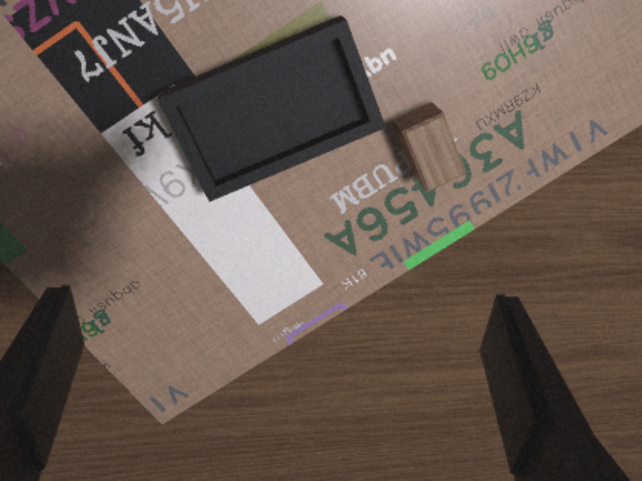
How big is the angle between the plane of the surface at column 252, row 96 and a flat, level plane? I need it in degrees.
0 deg

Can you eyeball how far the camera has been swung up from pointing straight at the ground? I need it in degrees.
28 deg

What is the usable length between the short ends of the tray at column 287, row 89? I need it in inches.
3 inches

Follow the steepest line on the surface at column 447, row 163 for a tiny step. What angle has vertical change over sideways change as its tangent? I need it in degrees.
0 deg

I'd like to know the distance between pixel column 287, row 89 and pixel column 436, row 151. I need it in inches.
3 inches

